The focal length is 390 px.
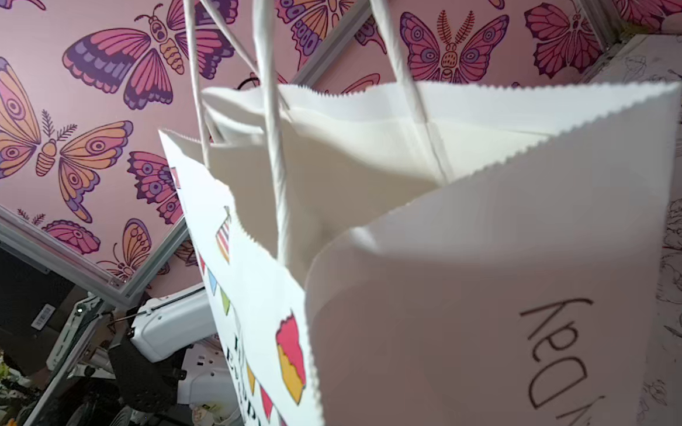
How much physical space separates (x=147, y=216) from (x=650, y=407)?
79.5 cm

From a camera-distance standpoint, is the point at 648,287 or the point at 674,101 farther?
the point at 648,287

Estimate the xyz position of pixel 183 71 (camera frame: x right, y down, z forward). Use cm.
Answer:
(-27.3, -22.7, 67.8)

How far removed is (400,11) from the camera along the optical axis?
72.4cm

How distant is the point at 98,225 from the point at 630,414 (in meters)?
0.83

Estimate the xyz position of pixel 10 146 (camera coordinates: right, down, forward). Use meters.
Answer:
(-0.571, -0.106, 0.654)

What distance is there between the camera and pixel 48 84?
2.090 feet

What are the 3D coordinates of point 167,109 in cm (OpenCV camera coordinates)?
(-30.9, -17.0, 69.2)

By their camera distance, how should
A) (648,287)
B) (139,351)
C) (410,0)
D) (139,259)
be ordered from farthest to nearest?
(139,259) → (410,0) → (139,351) → (648,287)

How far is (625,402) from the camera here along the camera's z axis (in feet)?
0.41

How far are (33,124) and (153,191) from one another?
21.5 centimetres

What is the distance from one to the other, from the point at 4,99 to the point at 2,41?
0.08m

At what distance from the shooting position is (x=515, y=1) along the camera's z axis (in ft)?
2.52

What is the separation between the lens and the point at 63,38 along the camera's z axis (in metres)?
0.62

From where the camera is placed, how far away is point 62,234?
72.4cm

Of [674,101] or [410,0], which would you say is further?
[410,0]

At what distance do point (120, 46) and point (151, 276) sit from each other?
15.59 inches

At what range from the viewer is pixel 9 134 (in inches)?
25.49

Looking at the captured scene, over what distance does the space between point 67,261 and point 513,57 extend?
0.94 meters

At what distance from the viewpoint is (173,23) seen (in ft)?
2.14

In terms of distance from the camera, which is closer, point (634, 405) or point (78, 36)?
point (634, 405)

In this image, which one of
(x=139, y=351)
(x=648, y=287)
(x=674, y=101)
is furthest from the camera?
(x=139, y=351)

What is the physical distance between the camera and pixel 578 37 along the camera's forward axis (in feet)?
2.70
